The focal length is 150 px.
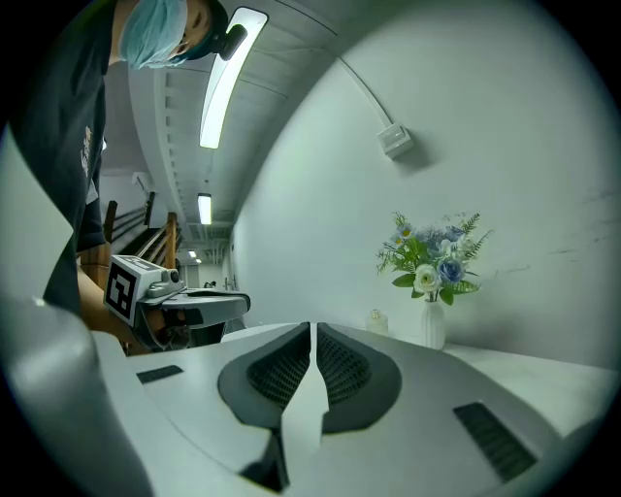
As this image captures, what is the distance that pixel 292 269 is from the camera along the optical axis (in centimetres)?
97.5

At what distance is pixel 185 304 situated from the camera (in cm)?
12.2

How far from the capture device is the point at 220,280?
458.4cm

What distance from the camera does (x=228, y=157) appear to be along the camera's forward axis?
1.88 m

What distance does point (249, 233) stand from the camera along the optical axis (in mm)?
2022

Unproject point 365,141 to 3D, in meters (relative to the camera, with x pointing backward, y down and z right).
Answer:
(-0.489, -0.422, 0.213)

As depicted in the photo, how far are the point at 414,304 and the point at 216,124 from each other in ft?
6.11

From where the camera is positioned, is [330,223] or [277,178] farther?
[277,178]

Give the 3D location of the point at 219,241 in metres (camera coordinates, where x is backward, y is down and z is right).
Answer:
(-4.361, -0.187, -3.044)

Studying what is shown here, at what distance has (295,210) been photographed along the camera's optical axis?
0.94 m

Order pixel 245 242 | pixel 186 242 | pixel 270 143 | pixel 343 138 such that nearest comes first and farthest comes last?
pixel 343 138
pixel 270 143
pixel 245 242
pixel 186 242

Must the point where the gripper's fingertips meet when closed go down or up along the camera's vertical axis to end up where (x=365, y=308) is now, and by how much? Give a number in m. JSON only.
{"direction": "down", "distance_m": 0.178}

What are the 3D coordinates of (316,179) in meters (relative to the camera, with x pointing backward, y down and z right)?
(-0.750, -0.368, 0.027)

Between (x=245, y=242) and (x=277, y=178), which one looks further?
(x=245, y=242)

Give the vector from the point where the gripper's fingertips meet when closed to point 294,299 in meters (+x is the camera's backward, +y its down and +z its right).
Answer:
(-0.857, 0.308, -0.112)

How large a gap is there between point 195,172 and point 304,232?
101.21 inches

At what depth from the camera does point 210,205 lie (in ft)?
8.00

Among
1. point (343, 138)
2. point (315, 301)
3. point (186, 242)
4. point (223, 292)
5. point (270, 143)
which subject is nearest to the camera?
point (223, 292)

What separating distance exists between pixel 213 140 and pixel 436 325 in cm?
203.2

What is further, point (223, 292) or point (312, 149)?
point (312, 149)

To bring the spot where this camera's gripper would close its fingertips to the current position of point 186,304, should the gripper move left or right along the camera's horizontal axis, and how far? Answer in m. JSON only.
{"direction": "left", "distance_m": 0.127}

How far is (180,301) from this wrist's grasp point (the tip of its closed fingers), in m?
0.14

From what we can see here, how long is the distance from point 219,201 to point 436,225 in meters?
3.87

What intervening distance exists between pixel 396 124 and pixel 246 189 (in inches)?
98.00

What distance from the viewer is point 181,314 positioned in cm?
11.9

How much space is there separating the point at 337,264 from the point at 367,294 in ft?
0.62

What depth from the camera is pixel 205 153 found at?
167.3 cm
